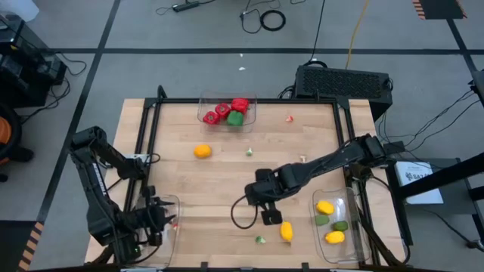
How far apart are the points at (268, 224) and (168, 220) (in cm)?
31.9
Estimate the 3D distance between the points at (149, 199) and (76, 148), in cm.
24.9
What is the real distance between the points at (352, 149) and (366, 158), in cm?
4.3
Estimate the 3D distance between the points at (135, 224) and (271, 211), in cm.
40.3
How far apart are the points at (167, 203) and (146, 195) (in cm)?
8.0
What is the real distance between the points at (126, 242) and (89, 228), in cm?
10.2
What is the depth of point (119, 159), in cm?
81.8
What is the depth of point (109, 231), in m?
0.583
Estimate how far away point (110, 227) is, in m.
0.579
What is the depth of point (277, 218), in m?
0.756
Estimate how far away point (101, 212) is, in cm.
58.4
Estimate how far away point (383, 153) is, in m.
0.657
